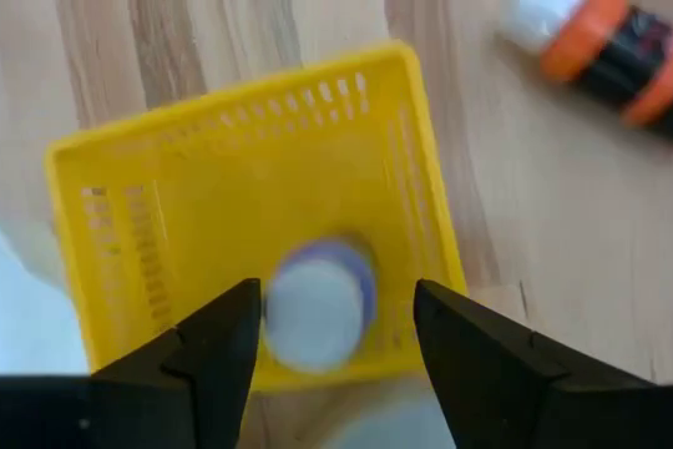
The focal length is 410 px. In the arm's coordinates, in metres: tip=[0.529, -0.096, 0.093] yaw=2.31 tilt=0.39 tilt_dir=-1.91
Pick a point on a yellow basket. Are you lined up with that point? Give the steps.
Yellow basket: pixel (115, 250)
Going straight down, the gripper lands at: (339, 295)
Error right in the image: about -0.111 m
Error up in the image: about 0.006 m
Image right, in the arm's axes = (cos(yaw), sin(yaw)) = (cos(2.31), sin(2.31)) = (-0.674, 0.739)
Image up, in the arm's axes = (-sin(yaw), cos(yaw)) = (-0.739, -0.674)
Move = error right * image right + error up * image up = -0.111 * (-0.674, 0.739) + 0.006 * (-0.739, -0.674) = (0.070, -0.086) m
New position = tip + move = (0.529, -0.096) + (0.070, -0.086) = (0.599, -0.182) m
Length of the move = sqrt(0.070^2 + (-0.086)^2) = 0.111 m
Lined up (within 0.02 m)? 0.111 >= 0.02, so no
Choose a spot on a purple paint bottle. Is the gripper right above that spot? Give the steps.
Purple paint bottle: pixel (319, 299)
Going straight down, the gripper lands at: (339, 295)
Error right in the image: about -0.004 m
Error up in the image: about 0.000 m
Image right, in the arm's axes = (cos(yaw), sin(yaw)) = (cos(2.31), sin(2.31)) = (-0.674, 0.739)
Image up, in the arm's axes = (-sin(yaw), cos(yaw)) = (-0.739, -0.674)
Move = error right * image right + error up * image up = -0.004 * (-0.674, 0.739) + 0.000 * (-0.739, -0.674) = (0.003, -0.003) m
New position = tip + move = (0.529, -0.096) + (0.003, -0.003) = (0.532, -0.099) m
Length of the move = sqrt(0.003^2 + (-0.003)^2) = 0.004 m
Lined up (within 0.02 m)? 0.004 < 0.02, so yes
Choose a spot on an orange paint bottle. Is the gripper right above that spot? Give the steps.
Orange paint bottle: pixel (606, 50)
Going straight down, the gripper lands at: (339, 295)
Error right in the image: about 0.094 m
Error up in the image: about 0.084 m
Image right, in the arm's axes = (cos(yaw), sin(yaw)) = (cos(2.31), sin(2.31)) = (-0.674, 0.739)
Image up, in the arm's axes = (-sin(yaw), cos(yaw)) = (-0.739, -0.674)
Move = error right * image right + error up * image up = 0.094 * (-0.674, 0.739) + 0.084 * (-0.739, -0.674) = (-0.125, 0.013) m
New position = tip + move = (0.529, -0.096) + (-0.125, 0.013) = (0.404, -0.083) m
Length of the move = sqrt((-0.125)^2 + 0.013^2) = 0.126 m
Lined up (within 0.02 m)? 0.126 >= 0.02, so no
